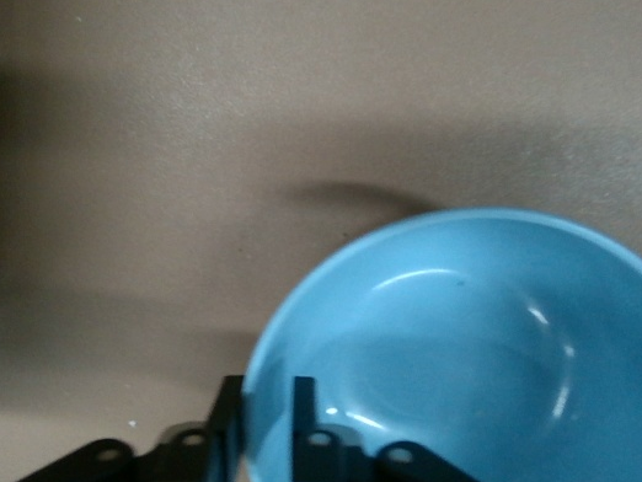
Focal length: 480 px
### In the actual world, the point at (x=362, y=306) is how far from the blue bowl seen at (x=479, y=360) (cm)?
4.8 cm

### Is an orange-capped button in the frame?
no

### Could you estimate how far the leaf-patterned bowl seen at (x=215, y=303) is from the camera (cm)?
leaf-patterned bowl not found

